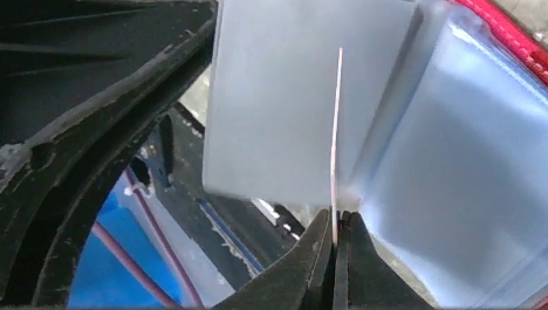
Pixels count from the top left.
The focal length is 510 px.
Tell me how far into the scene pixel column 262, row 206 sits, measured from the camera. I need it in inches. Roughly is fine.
12
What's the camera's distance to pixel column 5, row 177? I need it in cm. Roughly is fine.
15
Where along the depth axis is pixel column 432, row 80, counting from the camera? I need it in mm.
144
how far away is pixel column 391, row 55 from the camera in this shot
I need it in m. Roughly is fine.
0.15
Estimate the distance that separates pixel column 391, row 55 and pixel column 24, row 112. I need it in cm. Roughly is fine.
12
